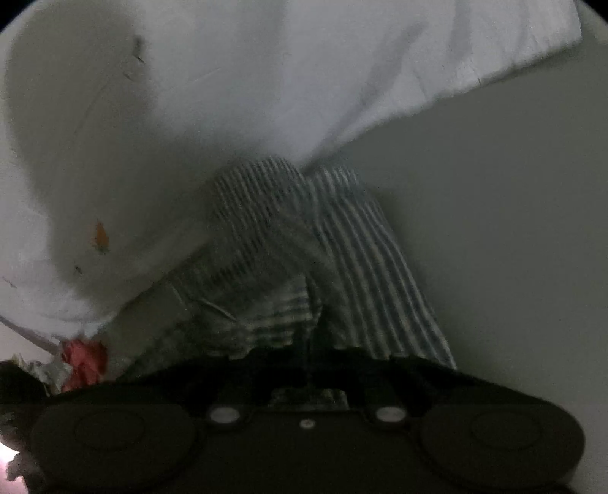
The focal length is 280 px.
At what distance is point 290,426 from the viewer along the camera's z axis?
0.169 ft

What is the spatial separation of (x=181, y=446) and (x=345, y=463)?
31 mm

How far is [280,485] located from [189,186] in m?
0.386

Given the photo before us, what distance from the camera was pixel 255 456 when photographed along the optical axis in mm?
42

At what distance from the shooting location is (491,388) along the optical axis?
0.061m

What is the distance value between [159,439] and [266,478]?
0.075 feet

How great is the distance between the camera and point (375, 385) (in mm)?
71

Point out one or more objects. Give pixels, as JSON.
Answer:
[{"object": "white sheet", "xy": [266, 87]}]

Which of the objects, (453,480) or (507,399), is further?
(507,399)

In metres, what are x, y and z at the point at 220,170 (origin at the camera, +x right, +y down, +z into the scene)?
(-0.120, -0.122, 0.352)

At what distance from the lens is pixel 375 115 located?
1.159 ft

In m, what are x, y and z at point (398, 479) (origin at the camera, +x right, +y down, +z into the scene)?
(0.015, 0.037, 0.036)

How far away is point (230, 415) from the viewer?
5.4 centimetres

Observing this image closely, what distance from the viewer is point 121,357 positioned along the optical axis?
0.389 metres

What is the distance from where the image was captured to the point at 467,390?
0.205 feet

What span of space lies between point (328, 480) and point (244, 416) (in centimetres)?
2.5
